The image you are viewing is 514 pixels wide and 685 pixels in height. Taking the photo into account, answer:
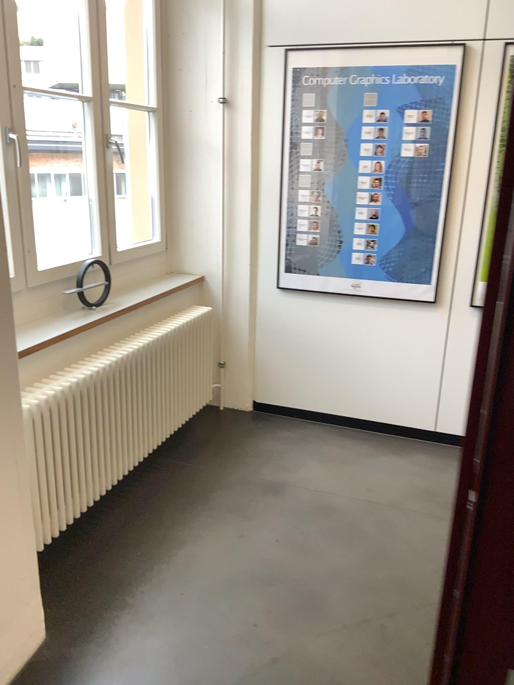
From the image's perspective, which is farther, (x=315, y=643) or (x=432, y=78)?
(x=432, y=78)

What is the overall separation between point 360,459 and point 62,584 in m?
1.70

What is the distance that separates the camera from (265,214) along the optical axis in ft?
11.4

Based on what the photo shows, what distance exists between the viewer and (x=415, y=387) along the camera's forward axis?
3467 millimetres

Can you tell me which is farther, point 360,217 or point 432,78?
point 360,217

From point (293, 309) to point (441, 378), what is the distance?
37.2 inches

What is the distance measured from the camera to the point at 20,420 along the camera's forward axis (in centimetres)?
178

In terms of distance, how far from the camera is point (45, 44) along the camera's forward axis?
3.69 meters

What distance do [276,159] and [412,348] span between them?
4.35 ft

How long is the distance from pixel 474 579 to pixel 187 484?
7.86ft

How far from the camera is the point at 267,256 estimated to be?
3.53 metres

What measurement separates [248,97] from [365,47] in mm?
675

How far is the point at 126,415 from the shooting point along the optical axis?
2773 millimetres

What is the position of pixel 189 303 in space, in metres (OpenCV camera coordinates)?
(-0.39, -0.22, 3.43)

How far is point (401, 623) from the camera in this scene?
2.13 metres

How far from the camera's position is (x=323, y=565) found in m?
2.43

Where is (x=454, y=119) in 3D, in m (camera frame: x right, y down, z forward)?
(1.00, -1.12, 2.98)

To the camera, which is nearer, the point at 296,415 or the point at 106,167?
the point at 106,167

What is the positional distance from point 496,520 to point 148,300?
2672 millimetres

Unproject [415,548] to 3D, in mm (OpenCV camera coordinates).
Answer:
(674, 876, 2530)

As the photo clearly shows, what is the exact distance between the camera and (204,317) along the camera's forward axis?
3467 mm

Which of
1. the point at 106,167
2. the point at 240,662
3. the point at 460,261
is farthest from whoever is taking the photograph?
the point at 460,261

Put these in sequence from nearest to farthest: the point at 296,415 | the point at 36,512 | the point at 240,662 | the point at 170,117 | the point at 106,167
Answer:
1. the point at 240,662
2. the point at 36,512
3. the point at 106,167
4. the point at 170,117
5. the point at 296,415
